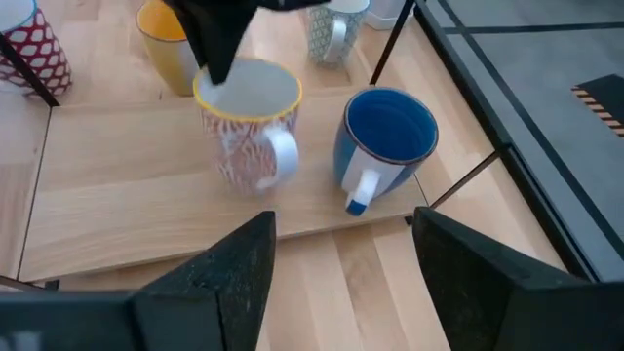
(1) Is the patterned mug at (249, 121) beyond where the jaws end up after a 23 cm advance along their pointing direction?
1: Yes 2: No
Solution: 2
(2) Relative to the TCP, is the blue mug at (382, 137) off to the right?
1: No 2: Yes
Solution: 2
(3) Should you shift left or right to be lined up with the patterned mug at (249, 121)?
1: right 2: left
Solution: 2
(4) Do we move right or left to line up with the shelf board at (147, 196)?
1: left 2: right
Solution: 1
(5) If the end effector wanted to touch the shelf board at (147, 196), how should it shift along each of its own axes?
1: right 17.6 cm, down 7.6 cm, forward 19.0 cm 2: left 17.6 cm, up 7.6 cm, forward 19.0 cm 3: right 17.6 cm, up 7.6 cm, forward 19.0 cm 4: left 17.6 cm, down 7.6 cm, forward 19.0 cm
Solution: 4
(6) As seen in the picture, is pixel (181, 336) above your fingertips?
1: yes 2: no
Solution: 2
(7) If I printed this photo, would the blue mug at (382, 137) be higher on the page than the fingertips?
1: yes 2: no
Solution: 1
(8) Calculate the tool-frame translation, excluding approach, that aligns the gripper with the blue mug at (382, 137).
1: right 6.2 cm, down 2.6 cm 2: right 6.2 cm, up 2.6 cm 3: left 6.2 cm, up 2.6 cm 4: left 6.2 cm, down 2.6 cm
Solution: 1
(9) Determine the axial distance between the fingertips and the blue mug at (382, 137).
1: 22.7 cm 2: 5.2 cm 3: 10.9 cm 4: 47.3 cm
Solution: 1
